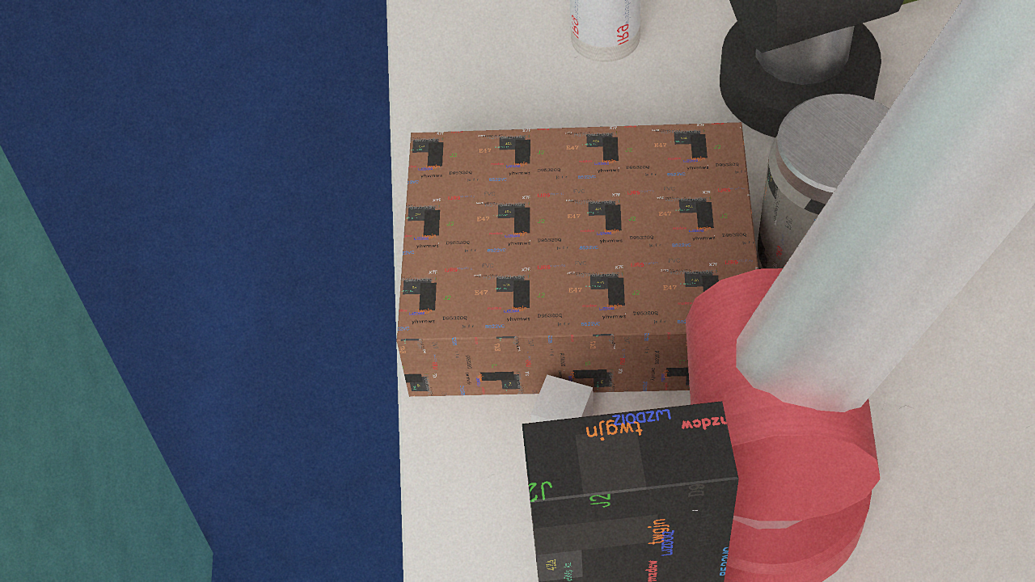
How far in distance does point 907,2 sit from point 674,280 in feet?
1.139

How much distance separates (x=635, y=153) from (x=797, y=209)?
114 mm

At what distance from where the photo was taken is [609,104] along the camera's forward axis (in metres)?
0.998

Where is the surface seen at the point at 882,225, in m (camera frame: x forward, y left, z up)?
(0.572, -0.145, 0.026)

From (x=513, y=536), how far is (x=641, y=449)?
219mm

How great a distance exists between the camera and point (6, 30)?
245.3 cm

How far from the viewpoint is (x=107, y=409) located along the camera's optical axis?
57.17 inches

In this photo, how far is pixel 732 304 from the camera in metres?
0.709

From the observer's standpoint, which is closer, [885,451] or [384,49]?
[885,451]

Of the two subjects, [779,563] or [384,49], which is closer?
[779,563]

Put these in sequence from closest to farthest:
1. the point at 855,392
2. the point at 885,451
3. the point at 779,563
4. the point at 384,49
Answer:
the point at 855,392 < the point at 779,563 < the point at 885,451 < the point at 384,49

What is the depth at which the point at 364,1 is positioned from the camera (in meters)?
2.446

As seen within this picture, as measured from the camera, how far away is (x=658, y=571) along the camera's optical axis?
2.188 feet

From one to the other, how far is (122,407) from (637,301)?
33.28 inches

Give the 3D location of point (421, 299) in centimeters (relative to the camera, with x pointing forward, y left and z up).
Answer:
(83.3, 5.5, -0.5)

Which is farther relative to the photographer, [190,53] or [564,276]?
[190,53]

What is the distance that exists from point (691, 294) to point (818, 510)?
0.160m

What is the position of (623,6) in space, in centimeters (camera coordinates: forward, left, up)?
(98.2, -7.3, 19.5)

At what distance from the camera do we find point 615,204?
0.866 meters

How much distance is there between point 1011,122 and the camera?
0.509 metres

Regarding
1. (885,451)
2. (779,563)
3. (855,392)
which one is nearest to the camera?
(855,392)

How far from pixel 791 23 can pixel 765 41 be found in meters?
0.028

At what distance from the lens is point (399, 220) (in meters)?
0.948
